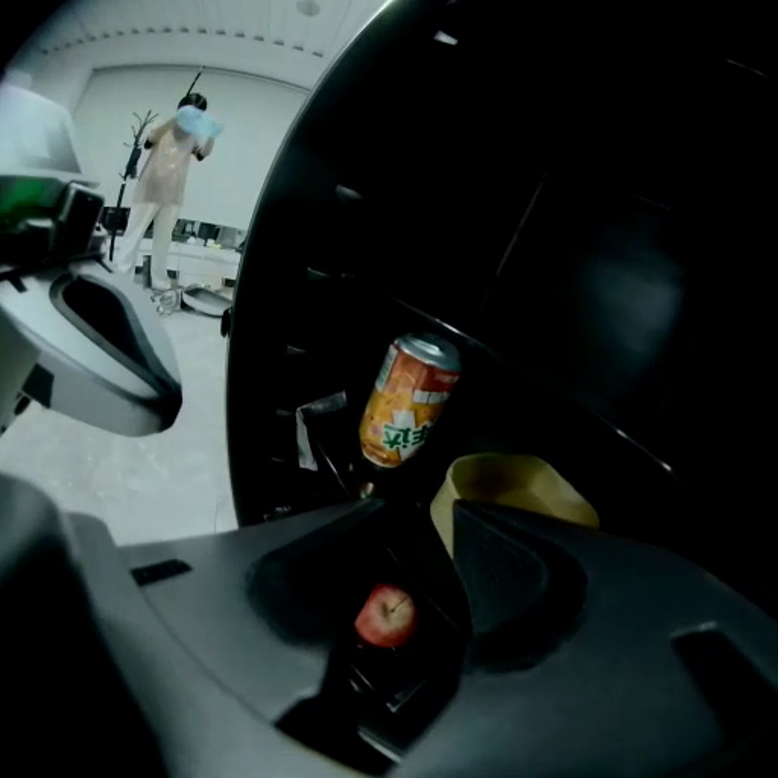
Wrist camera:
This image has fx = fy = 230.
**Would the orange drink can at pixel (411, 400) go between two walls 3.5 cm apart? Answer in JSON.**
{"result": false}

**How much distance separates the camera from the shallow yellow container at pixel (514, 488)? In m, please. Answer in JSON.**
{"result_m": 0.226}

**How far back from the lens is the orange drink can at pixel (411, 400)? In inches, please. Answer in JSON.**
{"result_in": 6.7}

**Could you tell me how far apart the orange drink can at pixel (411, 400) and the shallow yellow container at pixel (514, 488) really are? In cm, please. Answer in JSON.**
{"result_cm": 16.2}

